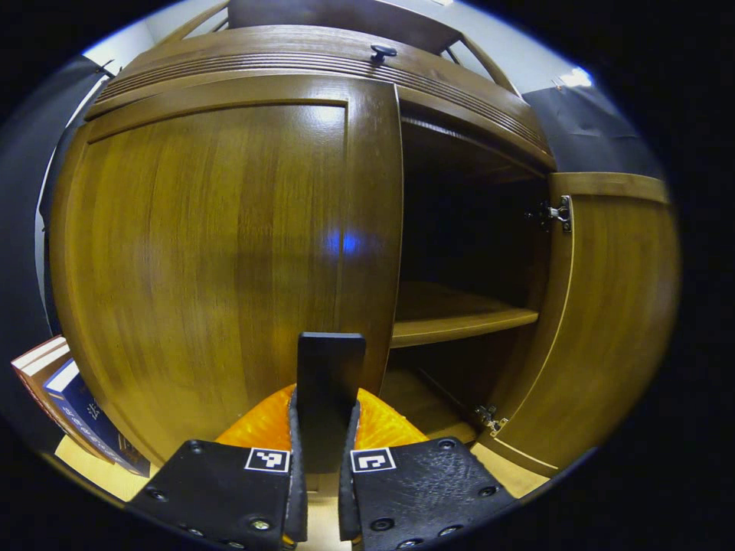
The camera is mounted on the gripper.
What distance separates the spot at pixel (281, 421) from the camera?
0.094 m
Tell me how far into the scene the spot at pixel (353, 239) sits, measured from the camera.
0.128 m
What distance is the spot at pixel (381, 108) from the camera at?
0.119 m
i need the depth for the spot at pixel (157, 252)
0.099 m
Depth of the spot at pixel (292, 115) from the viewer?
0.107 m
